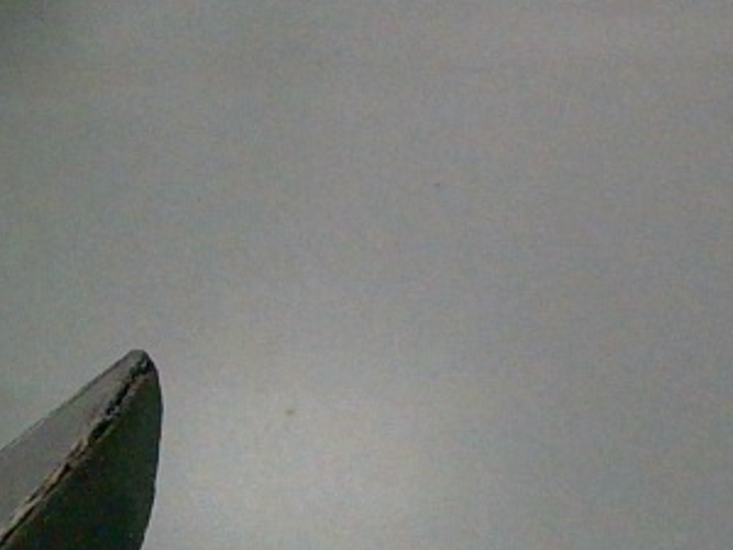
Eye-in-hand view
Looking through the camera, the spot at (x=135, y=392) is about 4 in away.
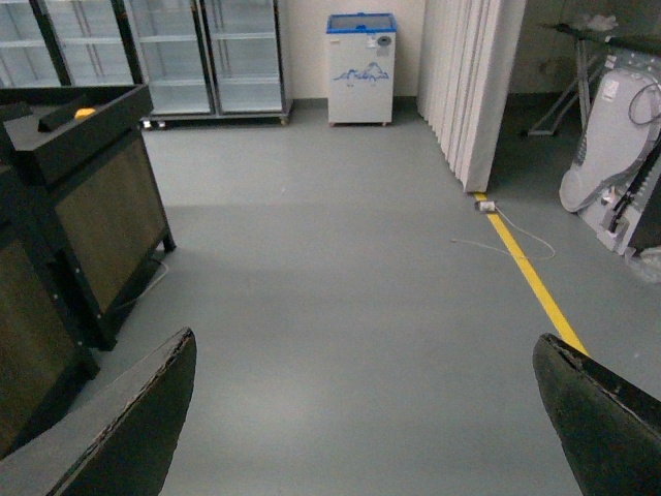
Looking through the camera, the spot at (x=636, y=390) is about 3 in away.
